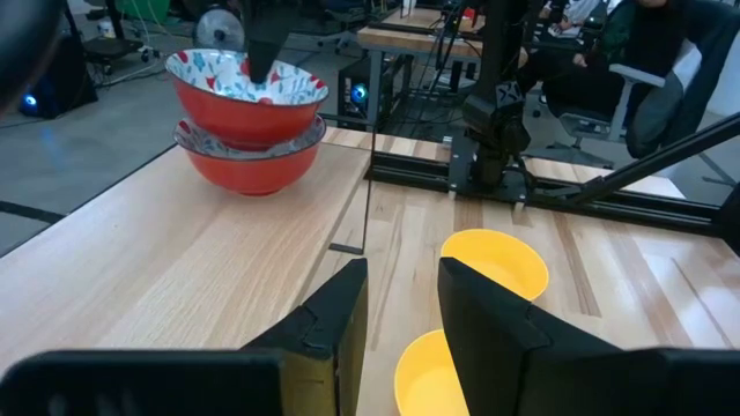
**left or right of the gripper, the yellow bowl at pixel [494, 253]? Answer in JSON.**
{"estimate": "right"}

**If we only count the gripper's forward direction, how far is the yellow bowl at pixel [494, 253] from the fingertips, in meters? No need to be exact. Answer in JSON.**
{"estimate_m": 0.33}

